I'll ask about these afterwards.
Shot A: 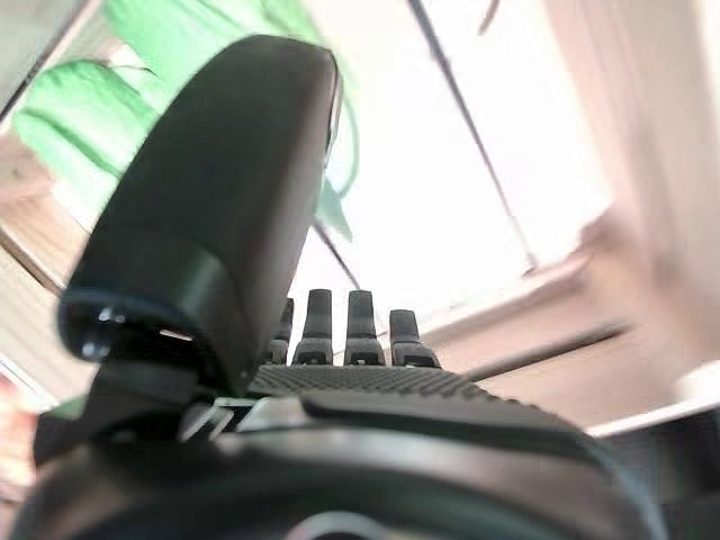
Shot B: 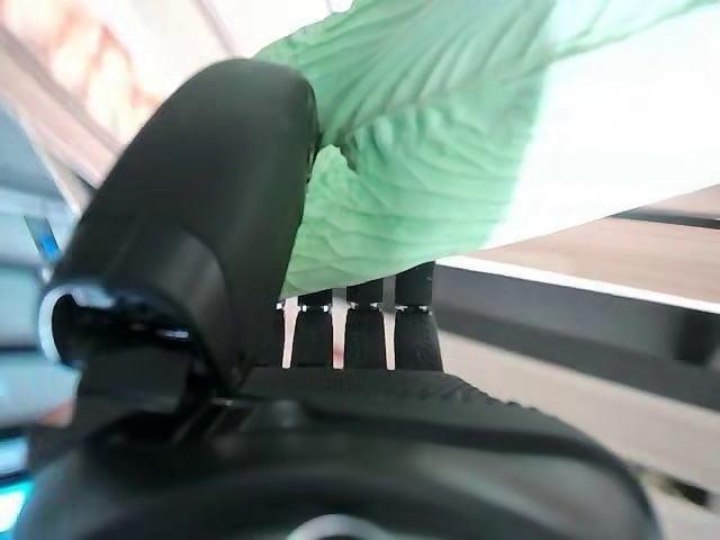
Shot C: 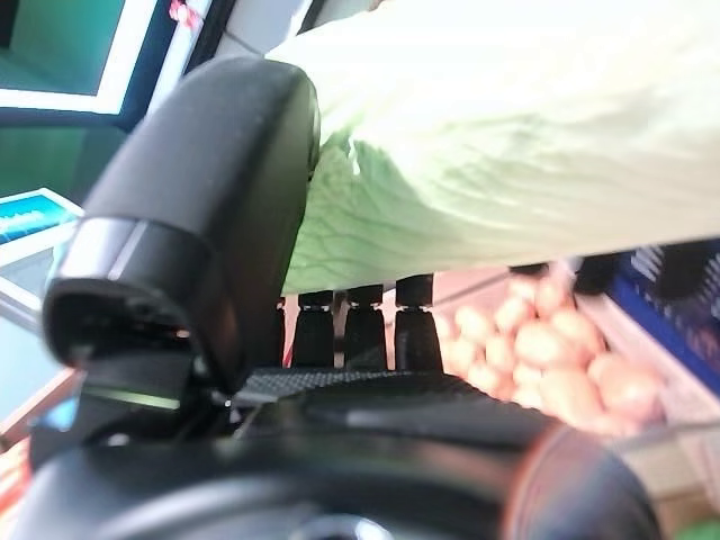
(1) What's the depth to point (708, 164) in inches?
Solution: About 2.9 inches.
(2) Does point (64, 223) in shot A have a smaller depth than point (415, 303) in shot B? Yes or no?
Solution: No.
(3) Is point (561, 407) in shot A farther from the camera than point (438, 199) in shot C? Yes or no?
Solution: Yes.
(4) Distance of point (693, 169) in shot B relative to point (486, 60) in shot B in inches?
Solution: About 2.3 inches.
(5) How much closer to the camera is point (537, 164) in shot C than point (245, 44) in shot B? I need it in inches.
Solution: 8.1 inches.
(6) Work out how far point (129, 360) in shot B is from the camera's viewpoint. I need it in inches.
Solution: About 1.9 inches.
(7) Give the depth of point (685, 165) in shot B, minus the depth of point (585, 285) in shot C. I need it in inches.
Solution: -15.5 inches.
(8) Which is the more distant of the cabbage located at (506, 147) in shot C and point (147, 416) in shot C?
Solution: The cabbage located at (506, 147) in shot C.
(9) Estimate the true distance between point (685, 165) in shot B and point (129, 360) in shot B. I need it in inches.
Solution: About 5.0 inches.
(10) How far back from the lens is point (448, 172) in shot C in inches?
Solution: About 3.7 inches.
